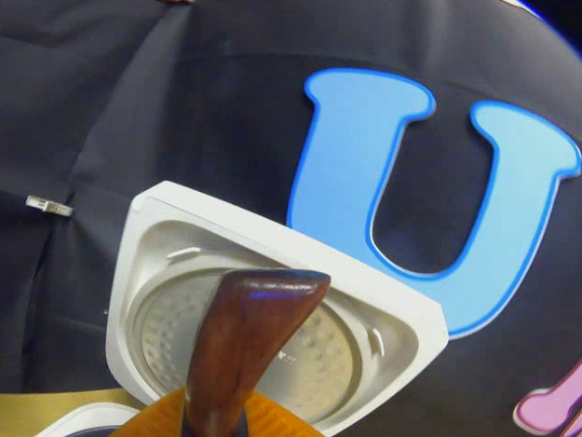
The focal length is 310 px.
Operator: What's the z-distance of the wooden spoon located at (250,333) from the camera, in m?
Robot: 0.077 metres
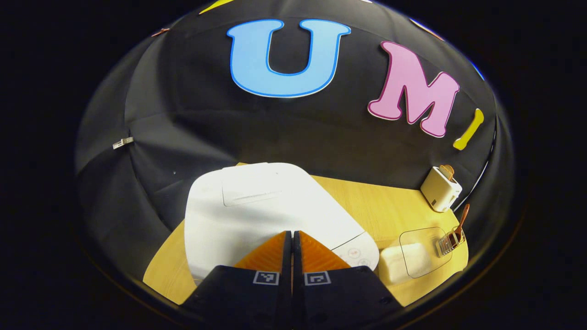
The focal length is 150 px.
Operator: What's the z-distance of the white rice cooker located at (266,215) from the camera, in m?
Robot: 0.188 metres
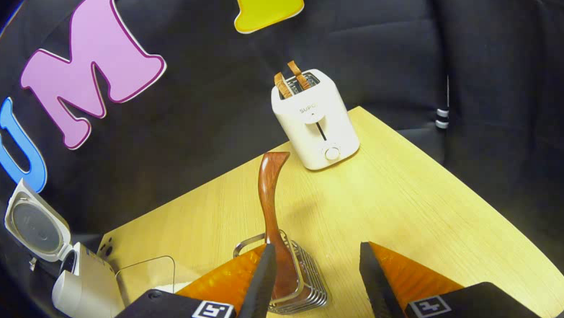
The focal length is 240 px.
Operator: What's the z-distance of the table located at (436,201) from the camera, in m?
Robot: 0.253 metres
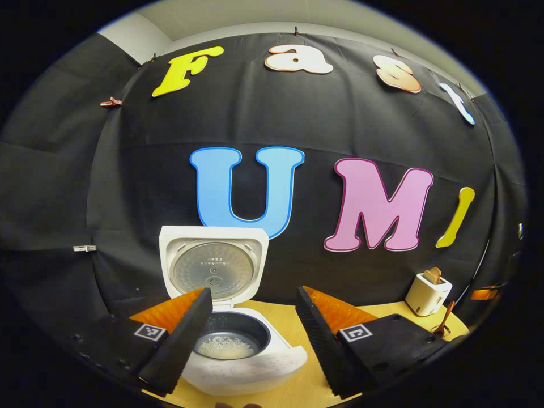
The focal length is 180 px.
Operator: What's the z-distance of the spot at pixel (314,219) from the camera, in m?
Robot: 0.515 metres
